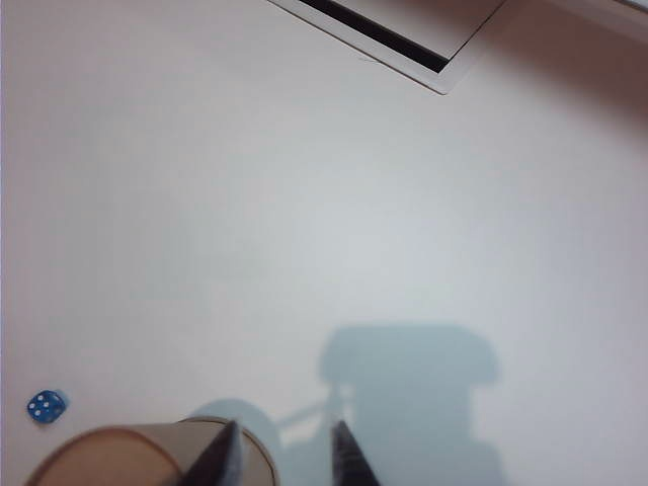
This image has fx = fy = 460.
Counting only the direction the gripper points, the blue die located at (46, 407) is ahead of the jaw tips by 3 inches.
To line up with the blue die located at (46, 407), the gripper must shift left.
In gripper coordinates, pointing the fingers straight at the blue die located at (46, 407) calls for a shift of 5 inches to the left and 4 inches down.
